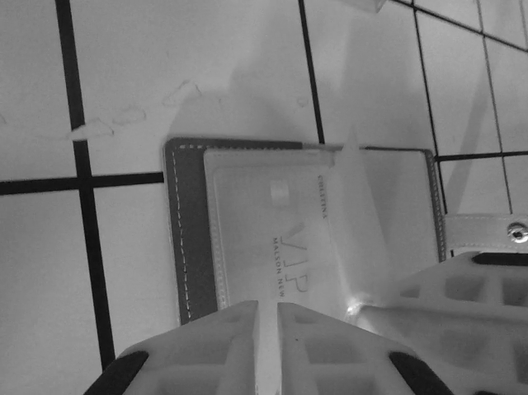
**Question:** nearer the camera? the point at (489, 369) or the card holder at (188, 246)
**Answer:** point at (489, 369)

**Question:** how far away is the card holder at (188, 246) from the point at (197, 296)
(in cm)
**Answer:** 1.7

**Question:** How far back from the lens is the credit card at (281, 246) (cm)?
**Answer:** 13.3

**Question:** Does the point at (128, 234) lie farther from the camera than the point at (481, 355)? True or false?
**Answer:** True

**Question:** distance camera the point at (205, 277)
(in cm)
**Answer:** 11.4

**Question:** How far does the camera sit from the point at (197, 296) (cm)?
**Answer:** 11.3

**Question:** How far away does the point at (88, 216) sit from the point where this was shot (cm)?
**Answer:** 9.7

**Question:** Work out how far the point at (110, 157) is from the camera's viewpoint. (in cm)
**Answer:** 10.2

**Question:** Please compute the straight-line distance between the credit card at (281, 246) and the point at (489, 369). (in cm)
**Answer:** 7.8

